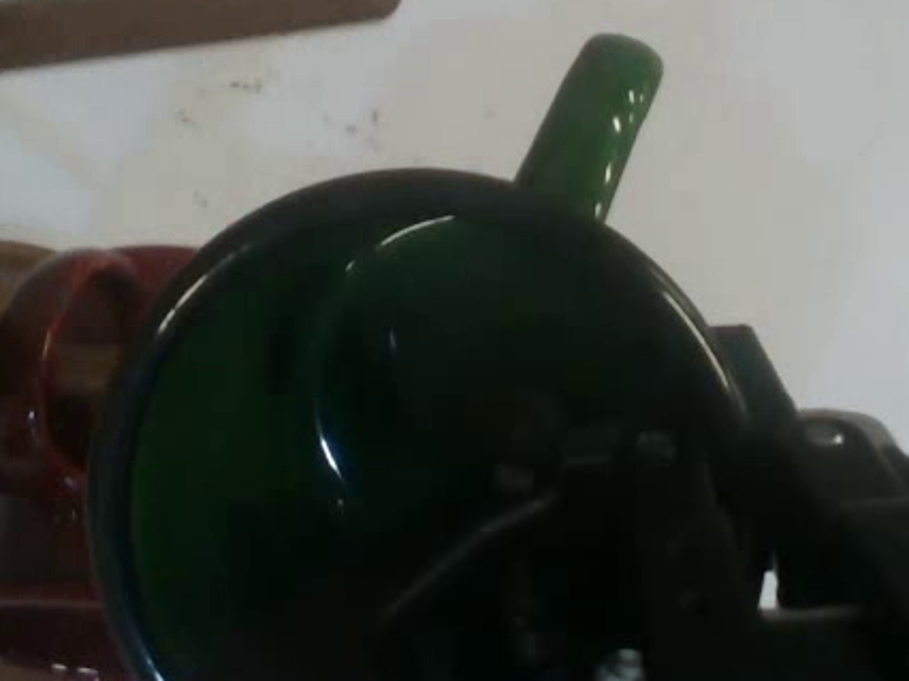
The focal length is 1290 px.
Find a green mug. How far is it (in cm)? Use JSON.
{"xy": [368, 372], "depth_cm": 21.1}
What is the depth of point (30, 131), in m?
0.432
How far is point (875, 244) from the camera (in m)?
0.497
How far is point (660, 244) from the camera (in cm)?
47.4
